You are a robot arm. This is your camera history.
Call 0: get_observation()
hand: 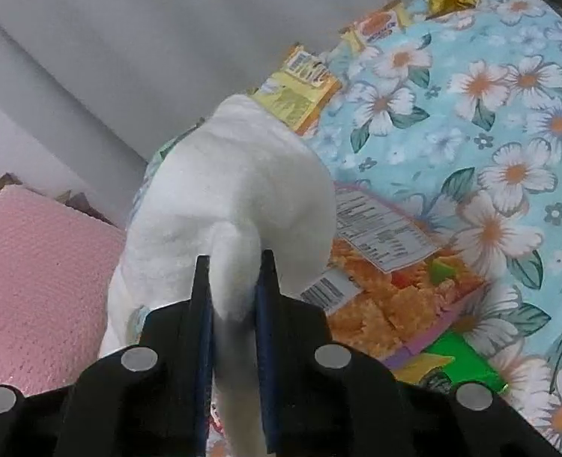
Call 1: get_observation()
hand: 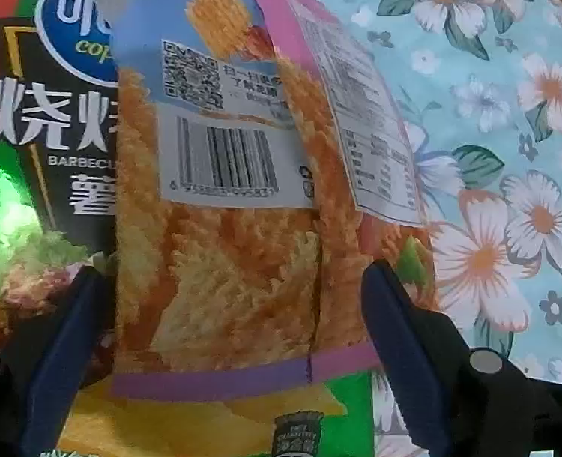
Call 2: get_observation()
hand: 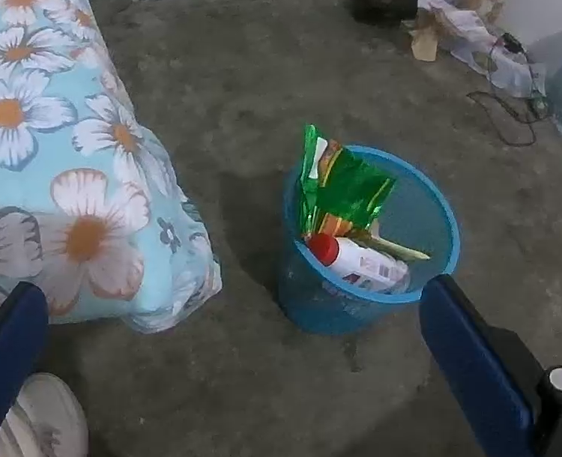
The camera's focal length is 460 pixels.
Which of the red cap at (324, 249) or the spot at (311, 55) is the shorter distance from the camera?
the red cap at (324, 249)
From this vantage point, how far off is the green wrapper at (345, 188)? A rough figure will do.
0.69 metres
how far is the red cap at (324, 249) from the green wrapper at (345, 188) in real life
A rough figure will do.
0.12 metres
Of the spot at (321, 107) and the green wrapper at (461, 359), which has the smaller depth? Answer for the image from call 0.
the green wrapper at (461, 359)
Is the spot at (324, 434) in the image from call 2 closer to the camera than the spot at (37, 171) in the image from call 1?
no
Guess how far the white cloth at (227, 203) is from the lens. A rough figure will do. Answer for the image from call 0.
0.12 metres
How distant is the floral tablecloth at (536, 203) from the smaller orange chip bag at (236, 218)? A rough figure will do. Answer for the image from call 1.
0.19 metres
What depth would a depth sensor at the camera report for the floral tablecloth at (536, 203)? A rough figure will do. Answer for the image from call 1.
0.23 metres
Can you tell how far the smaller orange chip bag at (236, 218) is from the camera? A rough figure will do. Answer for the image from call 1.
0.13 metres
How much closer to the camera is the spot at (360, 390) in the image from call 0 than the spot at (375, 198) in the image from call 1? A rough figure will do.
0.10 metres
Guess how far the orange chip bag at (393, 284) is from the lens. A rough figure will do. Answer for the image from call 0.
0.29 metres
